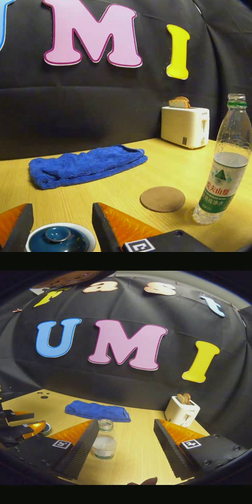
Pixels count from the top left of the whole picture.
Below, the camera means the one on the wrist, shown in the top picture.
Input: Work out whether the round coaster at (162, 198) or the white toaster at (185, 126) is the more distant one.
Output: the white toaster
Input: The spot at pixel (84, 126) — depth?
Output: 511 millimetres
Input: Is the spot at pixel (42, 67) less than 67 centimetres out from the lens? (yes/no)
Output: yes
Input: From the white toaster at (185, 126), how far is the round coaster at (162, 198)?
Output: 354 millimetres
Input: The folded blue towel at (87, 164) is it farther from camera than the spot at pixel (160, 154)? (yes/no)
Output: no
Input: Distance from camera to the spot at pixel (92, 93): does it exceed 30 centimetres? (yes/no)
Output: yes
